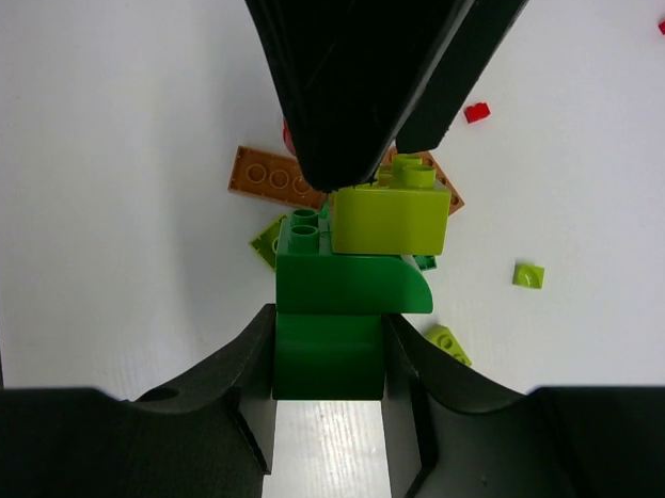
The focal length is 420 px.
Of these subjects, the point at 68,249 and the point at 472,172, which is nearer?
the point at 68,249

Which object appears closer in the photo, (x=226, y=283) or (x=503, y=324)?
(x=226, y=283)

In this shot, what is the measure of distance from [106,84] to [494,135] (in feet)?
0.92

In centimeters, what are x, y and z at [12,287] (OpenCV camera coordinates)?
(-20.8, 2.5, 27.1)

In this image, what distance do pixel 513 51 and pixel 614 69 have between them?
0.282 feet

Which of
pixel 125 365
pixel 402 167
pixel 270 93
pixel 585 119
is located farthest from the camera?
pixel 585 119

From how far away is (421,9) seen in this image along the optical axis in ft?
0.20

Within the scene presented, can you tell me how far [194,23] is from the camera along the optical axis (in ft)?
0.98

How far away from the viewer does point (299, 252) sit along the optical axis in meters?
0.12

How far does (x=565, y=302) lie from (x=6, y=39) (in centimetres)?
43.5

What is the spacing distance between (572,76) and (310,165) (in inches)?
13.33

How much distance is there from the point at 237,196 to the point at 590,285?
0.897 ft

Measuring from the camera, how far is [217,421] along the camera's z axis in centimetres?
6.3

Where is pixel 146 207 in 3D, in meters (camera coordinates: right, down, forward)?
(-0.126, -0.028, 0.285)

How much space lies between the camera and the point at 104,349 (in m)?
0.28

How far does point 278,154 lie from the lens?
297 millimetres

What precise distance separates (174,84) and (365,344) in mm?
254

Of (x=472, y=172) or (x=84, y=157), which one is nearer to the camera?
(x=84, y=157)

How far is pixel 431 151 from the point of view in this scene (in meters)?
0.31

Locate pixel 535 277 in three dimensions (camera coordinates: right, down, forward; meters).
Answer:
(0.148, 0.021, 0.303)

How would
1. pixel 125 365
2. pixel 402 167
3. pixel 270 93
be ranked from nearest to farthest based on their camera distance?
pixel 402 167 < pixel 125 365 < pixel 270 93

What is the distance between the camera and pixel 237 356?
0.10m

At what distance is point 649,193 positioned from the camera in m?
0.33
